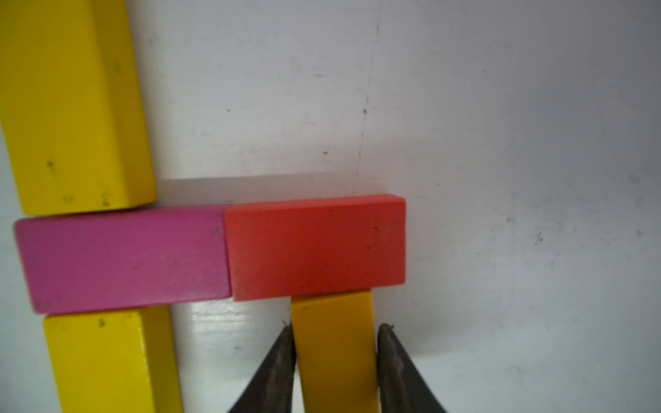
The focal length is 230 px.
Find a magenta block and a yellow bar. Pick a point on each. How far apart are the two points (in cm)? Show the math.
Magenta block: at (145, 257), depth ≈ 6.7 cm
Yellow bar: at (324, 343), depth ≈ 7.3 cm
Gap across the image ≈ 5.8 cm
Depth gap = 7.3 − 6.7 = 0.6 cm
Straight-line distance = √(gap across the image² + depth gap²) = √(5.8² + 0.6²) = 5.8 cm
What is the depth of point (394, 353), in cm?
7.6
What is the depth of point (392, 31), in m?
0.077
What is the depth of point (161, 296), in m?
0.069
